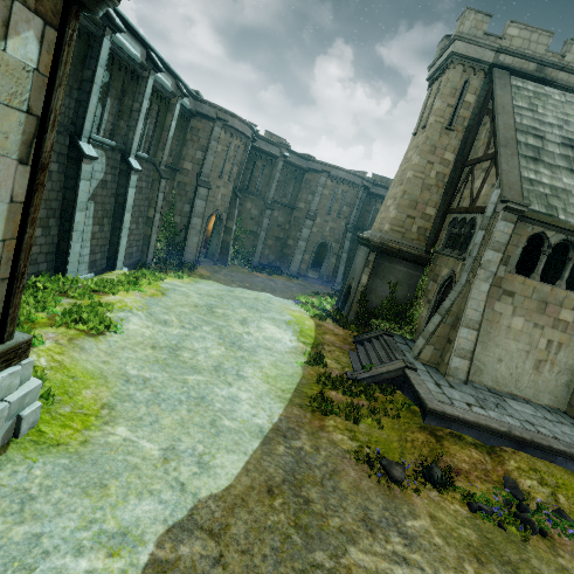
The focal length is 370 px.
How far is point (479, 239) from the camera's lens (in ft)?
46.7

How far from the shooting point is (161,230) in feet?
75.9

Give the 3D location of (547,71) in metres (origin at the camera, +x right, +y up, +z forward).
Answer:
(12.56, 10.41, 17.71)

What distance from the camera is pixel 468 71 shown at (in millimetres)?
18107

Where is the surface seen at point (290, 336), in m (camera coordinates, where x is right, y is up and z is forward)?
(0.13, -2.06, 16.14)

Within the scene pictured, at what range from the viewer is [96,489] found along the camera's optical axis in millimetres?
6300

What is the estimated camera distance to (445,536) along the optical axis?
7.96m

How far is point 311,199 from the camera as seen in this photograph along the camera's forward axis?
33438 mm

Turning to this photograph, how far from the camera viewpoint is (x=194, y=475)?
7.28 m

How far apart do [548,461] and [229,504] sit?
9.94 meters

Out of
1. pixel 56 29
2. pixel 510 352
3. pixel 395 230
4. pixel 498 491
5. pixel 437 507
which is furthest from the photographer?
pixel 395 230

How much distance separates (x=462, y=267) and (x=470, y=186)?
4265 mm

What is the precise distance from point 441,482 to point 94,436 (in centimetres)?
784

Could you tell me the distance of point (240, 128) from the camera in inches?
981

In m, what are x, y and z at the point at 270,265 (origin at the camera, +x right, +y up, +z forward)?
(-1.51, 1.97, 33.61)

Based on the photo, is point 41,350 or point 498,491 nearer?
point 41,350

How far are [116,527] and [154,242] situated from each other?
17.4m

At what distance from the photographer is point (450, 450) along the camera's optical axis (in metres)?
10.6

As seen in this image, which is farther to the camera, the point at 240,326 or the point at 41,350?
the point at 240,326

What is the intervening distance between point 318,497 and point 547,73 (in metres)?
21.3

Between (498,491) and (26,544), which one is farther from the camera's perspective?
(498,491)

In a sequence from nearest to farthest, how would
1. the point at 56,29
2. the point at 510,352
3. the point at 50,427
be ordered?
the point at 56,29 < the point at 50,427 < the point at 510,352

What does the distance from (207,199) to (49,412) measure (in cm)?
1891
